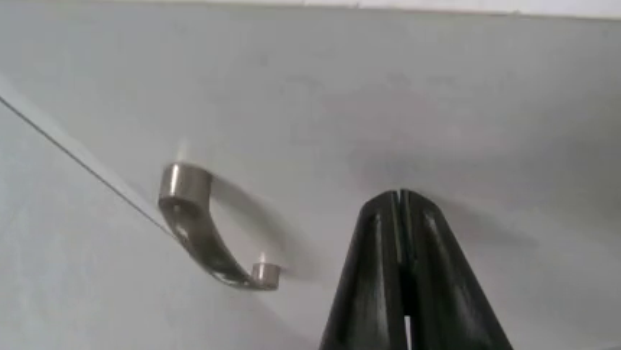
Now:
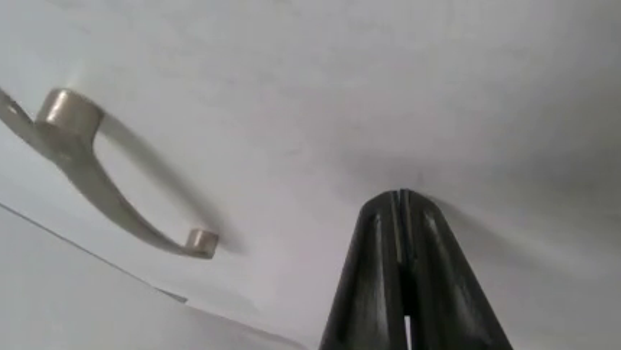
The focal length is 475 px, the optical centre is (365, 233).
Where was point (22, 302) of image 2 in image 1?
[58, 261]
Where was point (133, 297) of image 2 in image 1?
[163, 262]
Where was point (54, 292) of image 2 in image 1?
[88, 253]
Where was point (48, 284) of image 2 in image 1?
[83, 244]
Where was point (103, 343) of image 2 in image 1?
[133, 303]
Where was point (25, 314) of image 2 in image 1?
[60, 272]
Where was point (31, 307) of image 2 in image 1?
[66, 265]
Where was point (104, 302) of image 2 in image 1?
[136, 265]
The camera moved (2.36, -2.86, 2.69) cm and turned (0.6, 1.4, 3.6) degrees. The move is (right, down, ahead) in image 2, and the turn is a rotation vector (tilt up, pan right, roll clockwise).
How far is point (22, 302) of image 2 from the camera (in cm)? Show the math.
Same point in image 1: (58, 261)
Lens distortion: small
With the camera's turn undone = (58, 261) rotated by (-0.6, -1.4, -3.6) degrees = (44, 286)
Parallax in x = 44 - 22 = 22 px
Pixels from centre = 44 - 365 = -321 px
Depth = (focal length * move right - pixels from centre * move ahead) / parallax = (475 * 2.36 - (-321) * 2.69) / 22 = (1121 - (-863.49)) / 22 = 1984.49 / 22 = 90.2 cm
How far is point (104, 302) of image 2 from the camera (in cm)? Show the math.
Same point in image 1: (136, 265)
Lens distortion: small
With the camera's turn undone = (136, 265) rotated by (-0.6, -1.4, -3.6) degrees = (124, 285)
Parallax in x = 124 - 104 = 20 px
Pixels from centre = 124 - 365 = -241 px
Depth = (focal length * move right - pixels from centre * move ahead) / parallax = (475 * 2.36 - (-241) * 2.69) / 20 = (1121 - (-648.29)) / 20 = 1769.29 / 20 = 88.5 cm
